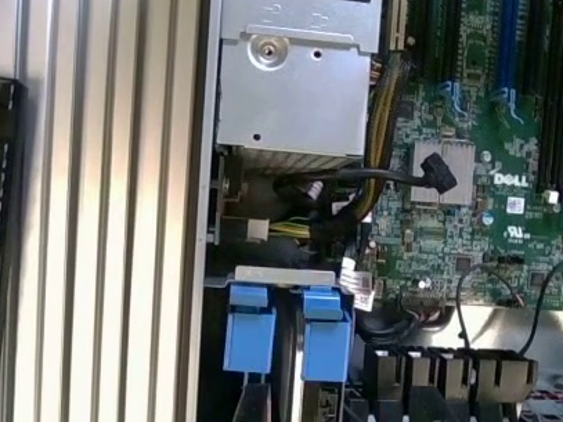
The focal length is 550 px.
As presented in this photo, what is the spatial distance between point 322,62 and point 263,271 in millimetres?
93

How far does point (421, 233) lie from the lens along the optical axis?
1.271 ft

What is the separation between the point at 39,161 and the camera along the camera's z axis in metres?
0.39

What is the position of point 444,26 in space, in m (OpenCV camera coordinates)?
(0.114, -0.128, 0.386)

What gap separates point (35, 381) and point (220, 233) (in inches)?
9.11

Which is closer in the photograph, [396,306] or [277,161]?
[277,161]

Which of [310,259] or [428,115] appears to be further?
[428,115]

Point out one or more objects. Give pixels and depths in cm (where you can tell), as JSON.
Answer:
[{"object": "green motherboard", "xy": [555, 238], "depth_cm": 39.6}, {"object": "small grey heatsink", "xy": [464, 168]}, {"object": "power supply", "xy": [289, 79], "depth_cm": 23.1}]

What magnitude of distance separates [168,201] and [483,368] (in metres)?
0.24

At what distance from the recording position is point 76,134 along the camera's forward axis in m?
0.39

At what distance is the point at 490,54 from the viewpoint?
391mm

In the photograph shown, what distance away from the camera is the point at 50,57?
387mm

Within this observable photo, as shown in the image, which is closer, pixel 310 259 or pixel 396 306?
pixel 310 259

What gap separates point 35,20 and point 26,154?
0.09 meters

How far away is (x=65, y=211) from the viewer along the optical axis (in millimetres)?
389

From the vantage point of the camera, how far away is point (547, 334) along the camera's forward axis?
1.332 feet

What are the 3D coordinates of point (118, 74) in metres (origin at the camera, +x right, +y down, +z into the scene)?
(-0.114, -0.095, 0.391)

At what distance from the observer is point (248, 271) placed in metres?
0.24
